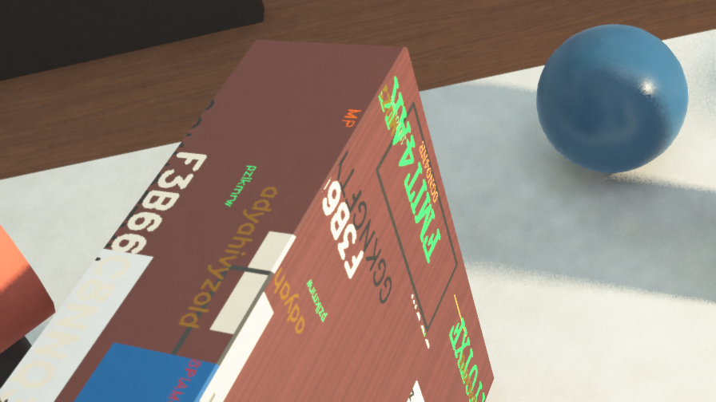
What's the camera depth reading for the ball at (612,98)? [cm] around 49.8 centimetres
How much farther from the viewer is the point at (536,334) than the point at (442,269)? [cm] around 8.3 centimetres
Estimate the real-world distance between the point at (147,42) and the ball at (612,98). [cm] around 174.5 centimetres
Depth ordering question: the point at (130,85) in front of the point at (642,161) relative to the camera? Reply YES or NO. NO
